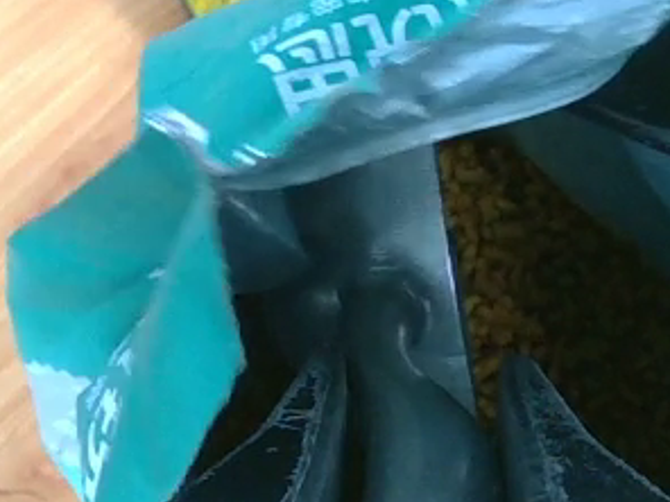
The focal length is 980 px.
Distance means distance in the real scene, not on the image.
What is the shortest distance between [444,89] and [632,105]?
0.114 feet

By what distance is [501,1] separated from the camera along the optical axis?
95 mm

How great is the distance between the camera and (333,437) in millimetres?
110

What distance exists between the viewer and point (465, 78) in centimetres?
9.8

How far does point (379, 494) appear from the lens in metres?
0.112

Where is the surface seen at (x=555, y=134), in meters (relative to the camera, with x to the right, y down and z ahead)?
(0.034, -0.018, 0.149)

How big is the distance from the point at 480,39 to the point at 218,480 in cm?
5.0

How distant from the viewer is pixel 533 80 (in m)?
0.100

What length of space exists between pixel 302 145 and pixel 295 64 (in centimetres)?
1.9

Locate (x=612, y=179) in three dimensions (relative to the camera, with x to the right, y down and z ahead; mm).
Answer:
(43, -11, 149)

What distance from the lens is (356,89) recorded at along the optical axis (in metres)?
0.102

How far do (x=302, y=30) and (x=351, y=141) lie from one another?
0.028 meters

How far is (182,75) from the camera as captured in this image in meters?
0.139

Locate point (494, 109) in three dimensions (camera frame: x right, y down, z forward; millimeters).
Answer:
(17, -15, 101)

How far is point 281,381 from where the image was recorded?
143 mm

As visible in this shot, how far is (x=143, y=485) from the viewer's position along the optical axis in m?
0.119
